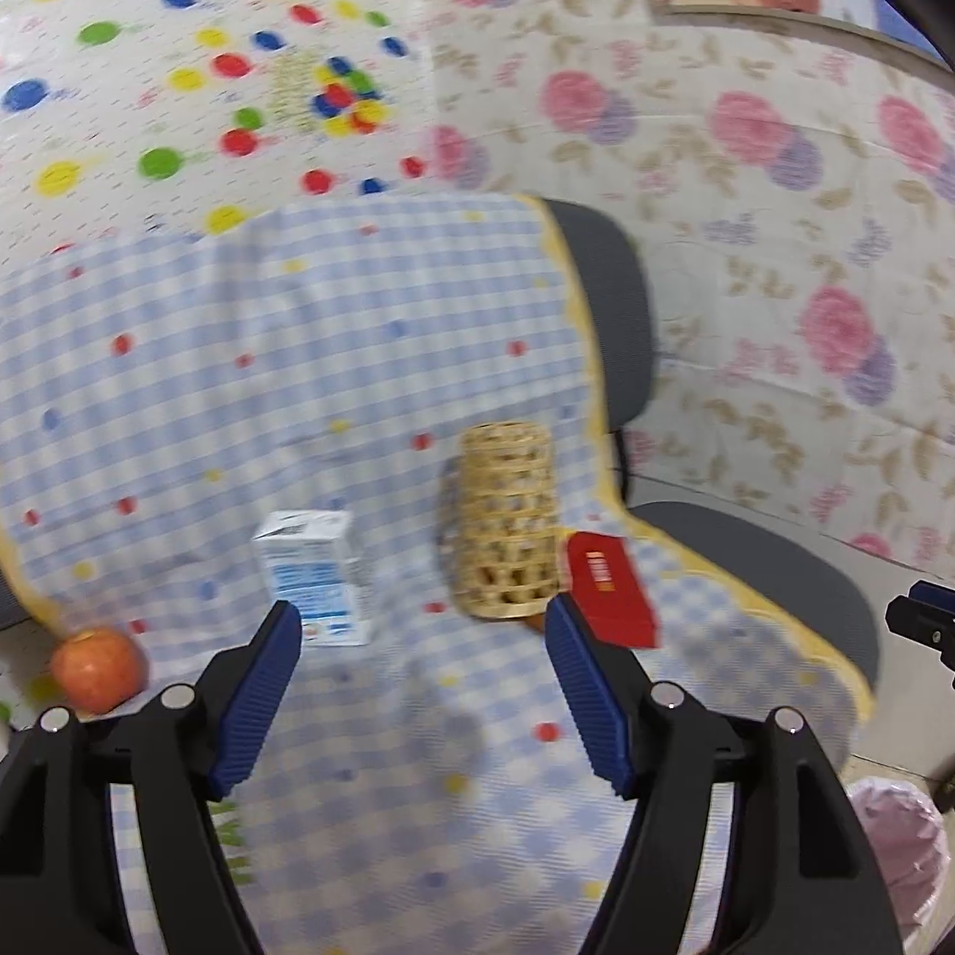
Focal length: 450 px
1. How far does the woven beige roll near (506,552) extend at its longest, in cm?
14.6 centimetres
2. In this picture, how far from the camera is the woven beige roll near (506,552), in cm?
32.5 centimetres
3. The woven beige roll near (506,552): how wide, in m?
0.077 metres
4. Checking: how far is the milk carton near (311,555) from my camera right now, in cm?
31.6 centimetres
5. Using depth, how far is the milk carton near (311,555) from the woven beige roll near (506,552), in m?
0.141 metres
